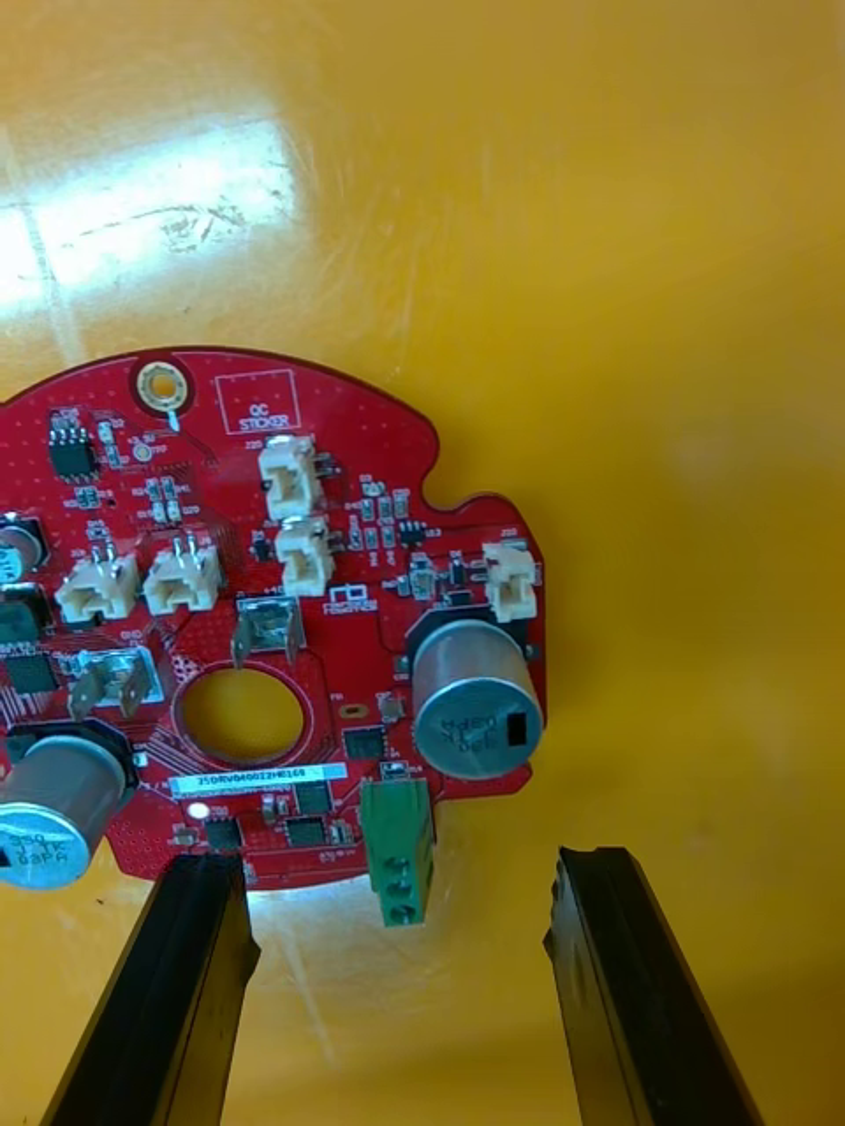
Tell me how far it is between the small green connector at [396, 827] and the circuit board at [148, 530]. (in inches)
2.2 inches
Could you estimate how far the circuit board at [148, 530] is from the camera in inches?
3.6 inches
What's the distance from my viewpoint to the small green connector in inches?
4.1 inches
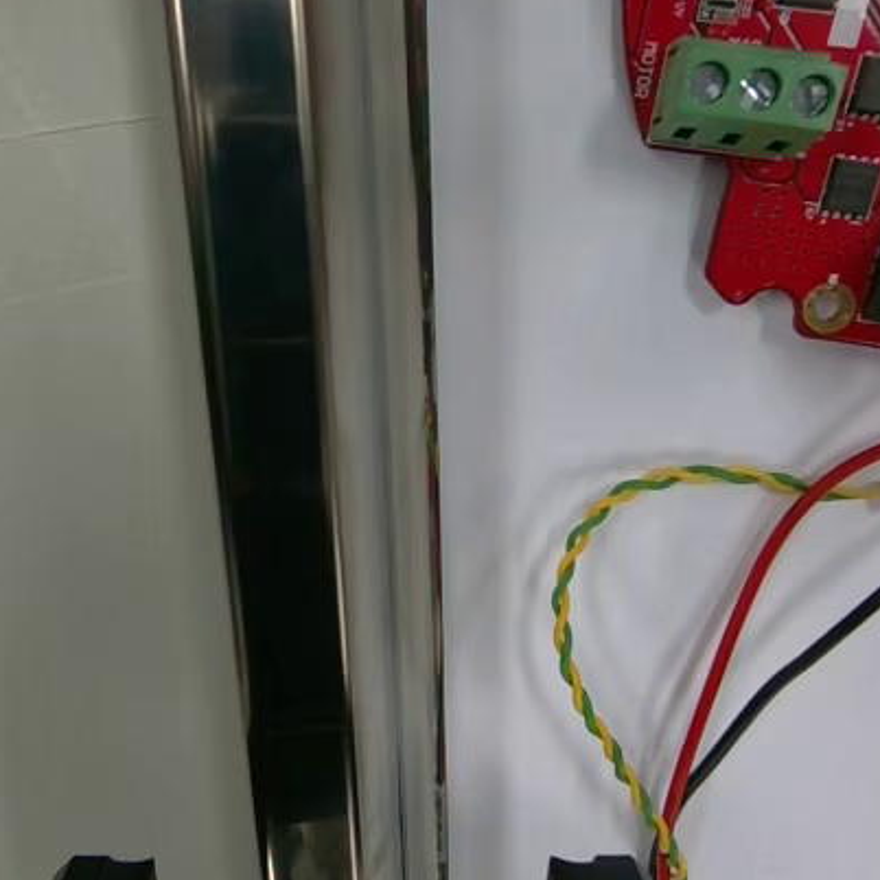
Could you estimate how far the green block is from the camera in inches?
3.4 inches
